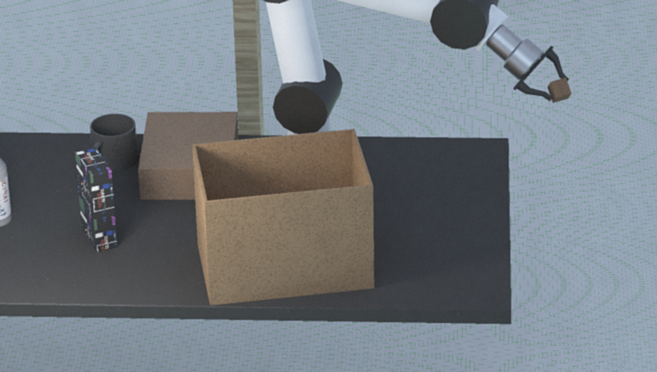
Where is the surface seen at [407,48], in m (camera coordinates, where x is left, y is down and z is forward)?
(-0.214, -0.371, 6.730)

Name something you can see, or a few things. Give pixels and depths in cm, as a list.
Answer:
- box (175,151): 482.2 cm
- block (559,90): 461.3 cm

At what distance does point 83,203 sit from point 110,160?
23.0cm

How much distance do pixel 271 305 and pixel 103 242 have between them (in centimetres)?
36.7

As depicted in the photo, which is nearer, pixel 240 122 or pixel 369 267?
pixel 369 267

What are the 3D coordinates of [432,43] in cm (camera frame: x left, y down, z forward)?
(-28.2, -38.4, 675.0)

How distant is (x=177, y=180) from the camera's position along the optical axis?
15.688ft

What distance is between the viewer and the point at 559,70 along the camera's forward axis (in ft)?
15.207

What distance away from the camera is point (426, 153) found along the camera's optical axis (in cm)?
493.1

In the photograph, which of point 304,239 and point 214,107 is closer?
point 304,239

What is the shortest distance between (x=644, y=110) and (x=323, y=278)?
2119mm

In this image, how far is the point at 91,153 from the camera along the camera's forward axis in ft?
15.191

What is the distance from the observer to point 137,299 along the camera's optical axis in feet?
14.840

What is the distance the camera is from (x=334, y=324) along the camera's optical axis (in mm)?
5654

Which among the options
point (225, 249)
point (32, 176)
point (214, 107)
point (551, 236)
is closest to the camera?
point (225, 249)

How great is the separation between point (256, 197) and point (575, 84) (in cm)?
230.7

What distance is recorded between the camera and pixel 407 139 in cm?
497.7

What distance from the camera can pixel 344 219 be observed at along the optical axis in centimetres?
445.1
